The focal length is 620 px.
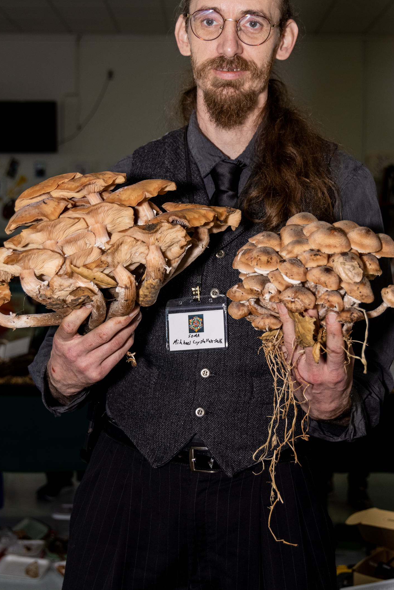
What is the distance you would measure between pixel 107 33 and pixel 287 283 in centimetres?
670

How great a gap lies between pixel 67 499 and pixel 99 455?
11.2 feet

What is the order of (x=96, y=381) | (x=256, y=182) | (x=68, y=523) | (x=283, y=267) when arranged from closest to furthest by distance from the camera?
1. (x=283, y=267)
2. (x=96, y=381)
3. (x=256, y=182)
4. (x=68, y=523)

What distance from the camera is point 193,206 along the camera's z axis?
1156mm

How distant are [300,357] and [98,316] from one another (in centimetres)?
40

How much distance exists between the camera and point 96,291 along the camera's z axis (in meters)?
1.09

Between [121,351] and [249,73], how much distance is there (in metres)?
0.76

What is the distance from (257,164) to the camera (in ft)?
5.19

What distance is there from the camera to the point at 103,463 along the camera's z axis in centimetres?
152

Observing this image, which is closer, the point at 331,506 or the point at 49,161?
the point at 331,506

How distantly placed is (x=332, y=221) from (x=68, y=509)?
141 inches

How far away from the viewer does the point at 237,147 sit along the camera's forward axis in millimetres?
1646

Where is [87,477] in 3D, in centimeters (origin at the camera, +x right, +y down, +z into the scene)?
(-27, 45, 154)

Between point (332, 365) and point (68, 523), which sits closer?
point (332, 365)

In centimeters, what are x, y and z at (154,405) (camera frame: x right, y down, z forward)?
(-10, 26, 147)

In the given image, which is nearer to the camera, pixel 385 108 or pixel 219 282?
pixel 219 282

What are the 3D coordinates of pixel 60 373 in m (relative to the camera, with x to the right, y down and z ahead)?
(-0.29, 0.17, 1.33)

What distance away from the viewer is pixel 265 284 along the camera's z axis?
44.2 inches

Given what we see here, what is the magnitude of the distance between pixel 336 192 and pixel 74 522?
104cm

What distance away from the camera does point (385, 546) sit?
9.29 ft

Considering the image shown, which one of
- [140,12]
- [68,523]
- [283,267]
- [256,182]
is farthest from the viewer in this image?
[140,12]

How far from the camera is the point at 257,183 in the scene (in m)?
1.55

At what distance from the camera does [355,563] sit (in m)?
3.65
